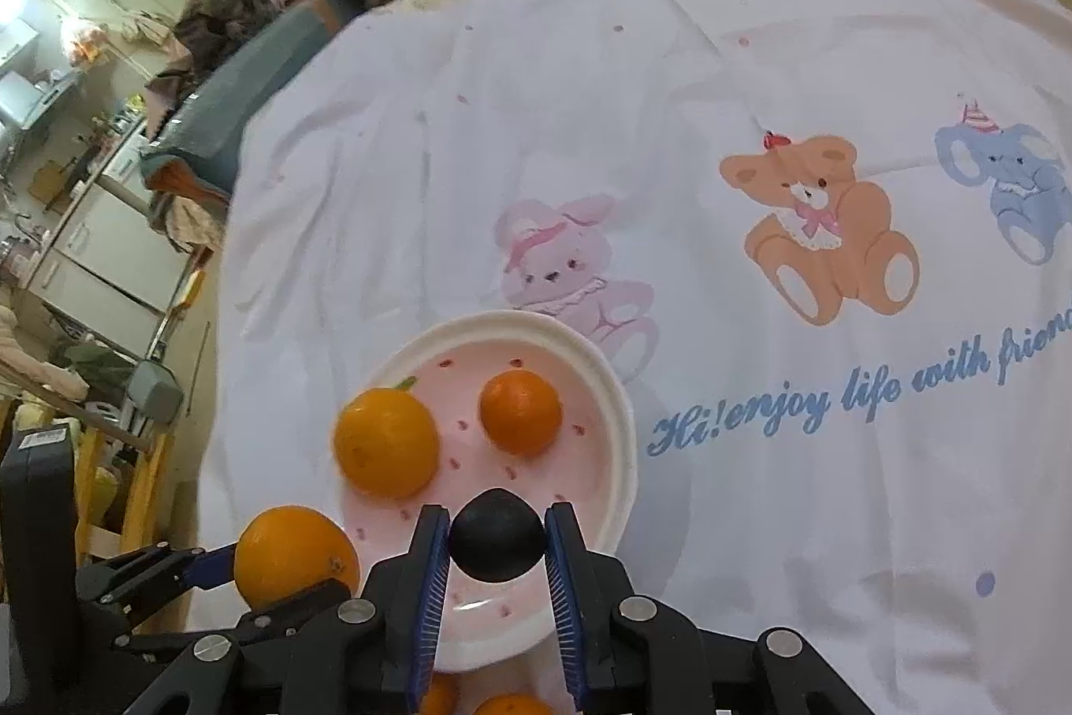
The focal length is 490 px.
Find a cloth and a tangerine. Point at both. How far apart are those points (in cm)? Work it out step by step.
Cloth: pixel (895, 431), depth ≈ 16.3 cm
Tangerine: pixel (518, 407), depth ≈ 23.5 cm
Offset across the image ≈ 16.7 cm
Depth offset = 23.5 - 16.3 = 7.2 cm
Total distance = √(offset across the image² + depth offset²) = √(16.7² + 7.2²) = 18.2 cm
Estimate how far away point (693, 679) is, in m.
0.061
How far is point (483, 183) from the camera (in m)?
0.359
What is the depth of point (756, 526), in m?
0.172
